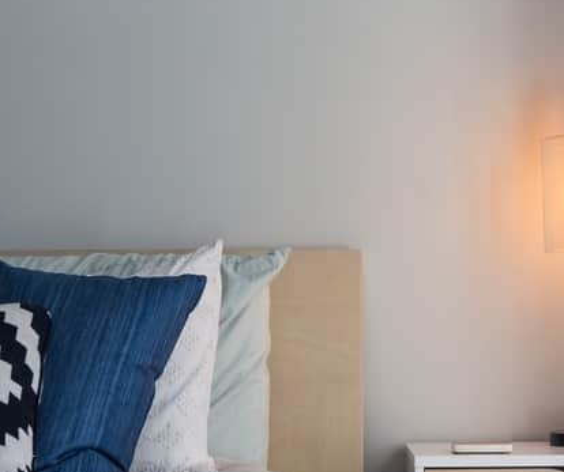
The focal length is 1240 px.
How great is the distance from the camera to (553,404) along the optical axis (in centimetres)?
251

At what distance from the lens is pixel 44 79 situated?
8.53ft

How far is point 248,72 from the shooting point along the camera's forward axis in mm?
2584

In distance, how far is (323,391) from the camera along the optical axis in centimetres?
246

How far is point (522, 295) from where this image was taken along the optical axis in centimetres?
252

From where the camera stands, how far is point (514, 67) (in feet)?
8.38

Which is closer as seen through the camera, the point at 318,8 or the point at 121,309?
the point at 121,309

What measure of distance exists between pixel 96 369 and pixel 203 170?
71 centimetres

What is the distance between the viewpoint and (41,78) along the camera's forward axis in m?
2.60

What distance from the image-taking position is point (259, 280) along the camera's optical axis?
7.85 feet

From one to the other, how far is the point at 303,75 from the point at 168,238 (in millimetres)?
436

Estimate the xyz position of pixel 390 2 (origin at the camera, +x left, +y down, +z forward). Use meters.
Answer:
(-0.22, -0.48, 2.57)

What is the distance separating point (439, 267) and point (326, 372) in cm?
32

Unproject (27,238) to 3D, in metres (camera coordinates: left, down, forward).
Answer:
(0.52, 0.01, 2.59)

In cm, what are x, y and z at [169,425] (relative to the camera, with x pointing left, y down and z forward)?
(19, 32, 207)

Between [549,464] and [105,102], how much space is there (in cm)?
116

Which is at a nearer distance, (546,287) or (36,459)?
(36,459)

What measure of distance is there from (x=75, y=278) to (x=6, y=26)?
28.4 inches

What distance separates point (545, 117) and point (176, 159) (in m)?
0.76

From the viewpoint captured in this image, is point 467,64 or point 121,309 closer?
point 121,309

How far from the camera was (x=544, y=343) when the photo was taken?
252 centimetres
